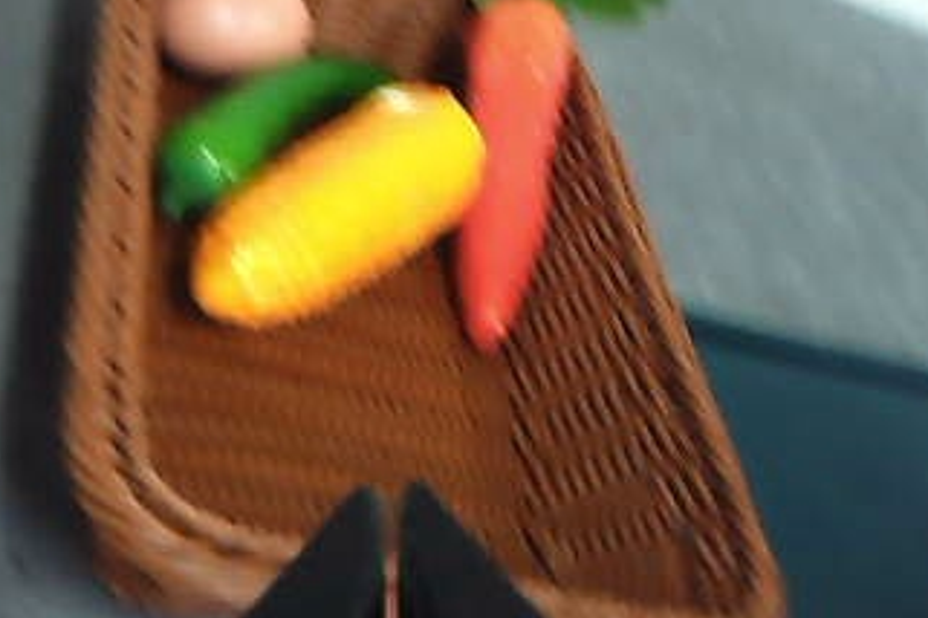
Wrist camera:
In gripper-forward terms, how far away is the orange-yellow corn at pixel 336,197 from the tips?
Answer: It's 26.9 centimetres.
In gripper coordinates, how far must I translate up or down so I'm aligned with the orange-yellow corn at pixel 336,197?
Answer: The TCP, moving up or down in the gripper frame to center on the orange-yellow corn at pixel 336,197, needs to go 6.6 centimetres down.
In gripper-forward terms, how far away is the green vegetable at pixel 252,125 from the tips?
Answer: It's 30.3 centimetres.
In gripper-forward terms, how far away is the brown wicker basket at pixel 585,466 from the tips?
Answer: It's 25.1 centimetres.
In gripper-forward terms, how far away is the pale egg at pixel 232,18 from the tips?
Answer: It's 34.5 centimetres.
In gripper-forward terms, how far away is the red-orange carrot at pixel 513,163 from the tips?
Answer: It's 33.9 centimetres.
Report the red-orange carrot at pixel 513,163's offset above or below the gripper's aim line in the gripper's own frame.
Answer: In the end effector's frame, the vertical correction needed to align with the red-orange carrot at pixel 513,163 is 7.8 centimetres down.
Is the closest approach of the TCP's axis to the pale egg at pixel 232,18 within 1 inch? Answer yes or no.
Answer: no
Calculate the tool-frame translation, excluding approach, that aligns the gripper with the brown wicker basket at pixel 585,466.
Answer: The gripper should go 6.0 centimetres to the right and 14.9 centimetres down.
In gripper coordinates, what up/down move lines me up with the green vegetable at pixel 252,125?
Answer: The gripper's vertical error to the green vegetable at pixel 252,125, expressed in its own frame, is 5.3 centimetres down.
